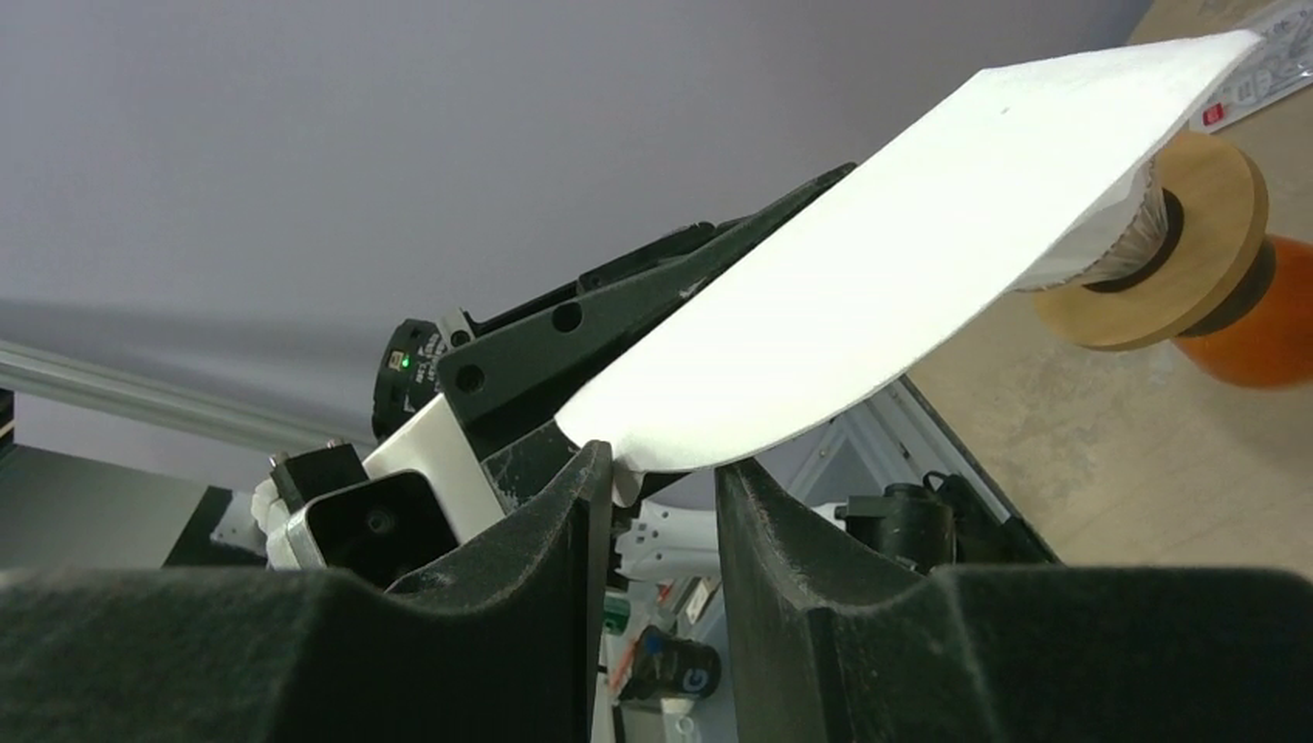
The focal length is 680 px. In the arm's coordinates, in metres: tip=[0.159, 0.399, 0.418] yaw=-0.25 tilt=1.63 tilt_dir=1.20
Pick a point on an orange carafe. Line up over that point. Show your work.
Orange carafe: at (1256, 352)
Spot straight below the gripper: right of the picture
Offset right in the picture ~ 0.030 m (as if seen from straight overhead; perspective puts the point's pixel left of the landing spot)
Offset up in the picture ~ 0.191 m
Picture right, in the arm's axes = (cos(yaw), sin(yaw)) = (cos(-0.25), sin(-0.25)) = (0.969, -0.247)
Picture up, in the arm's axes = (-sin(yaw), cos(yaw)) = (0.247, 0.969)
Move = offset right * picture right + offset up * picture up = 0.030 * (0.969, -0.247) + 0.191 * (0.247, 0.969) = (0.076, 0.178) m
New position = tip + move = (0.159, 0.399) + (0.076, 0.178) = (0.235, 0.577) m
Length of the move = sqrt(0.076**2 + 0.178**2) = 0.194 m
Already lined up (within 0.02 m)? 0.194 >= 0.02, so no
